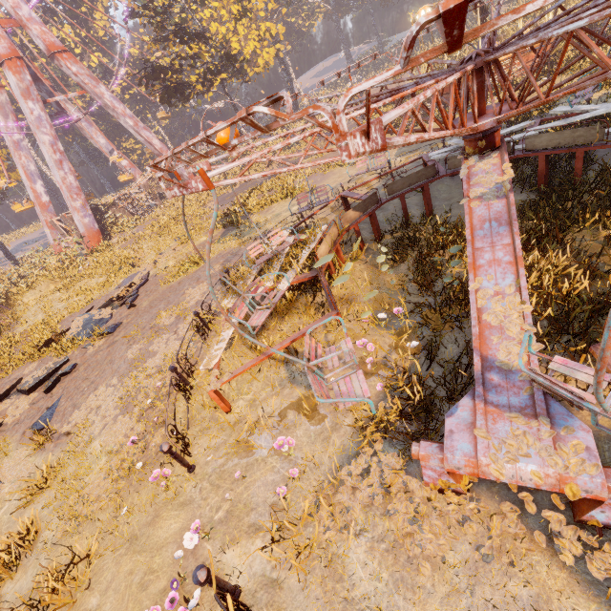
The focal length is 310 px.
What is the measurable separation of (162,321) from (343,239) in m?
6.42

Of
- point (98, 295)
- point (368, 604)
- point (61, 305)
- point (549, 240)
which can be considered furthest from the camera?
point (61, 305)

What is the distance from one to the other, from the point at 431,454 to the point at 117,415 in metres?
6.83

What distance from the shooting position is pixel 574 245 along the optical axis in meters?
5.36

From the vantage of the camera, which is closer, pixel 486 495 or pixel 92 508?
pixel 486 495

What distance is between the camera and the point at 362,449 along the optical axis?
4.11m

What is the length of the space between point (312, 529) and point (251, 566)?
33.0 inches

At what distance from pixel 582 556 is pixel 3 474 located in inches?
441

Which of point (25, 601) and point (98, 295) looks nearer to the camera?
point (25, 601)

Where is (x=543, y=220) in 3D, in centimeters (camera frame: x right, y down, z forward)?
(492, -176, 631)

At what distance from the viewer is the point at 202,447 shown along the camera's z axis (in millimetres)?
5316

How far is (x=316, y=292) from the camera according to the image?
781 centimetres

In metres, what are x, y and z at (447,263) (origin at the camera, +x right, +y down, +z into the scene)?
(3.07, -0.92, 6.61)

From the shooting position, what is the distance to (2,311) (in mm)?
22859

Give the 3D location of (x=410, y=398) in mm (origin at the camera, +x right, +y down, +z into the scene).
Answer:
(1557, 1373, 4508)

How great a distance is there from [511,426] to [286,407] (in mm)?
3323

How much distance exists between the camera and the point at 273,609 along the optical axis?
3221mm

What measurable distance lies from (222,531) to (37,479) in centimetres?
541

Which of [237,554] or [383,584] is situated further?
[237,554]

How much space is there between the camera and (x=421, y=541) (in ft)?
10.3

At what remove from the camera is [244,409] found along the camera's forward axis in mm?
5488

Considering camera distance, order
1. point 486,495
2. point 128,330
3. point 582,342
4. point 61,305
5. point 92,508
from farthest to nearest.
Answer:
1. point 61,305
2. point 128,330
3. point 92,508
4. point 582,342
5. point 486,495

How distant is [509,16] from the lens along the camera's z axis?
3.50 ft
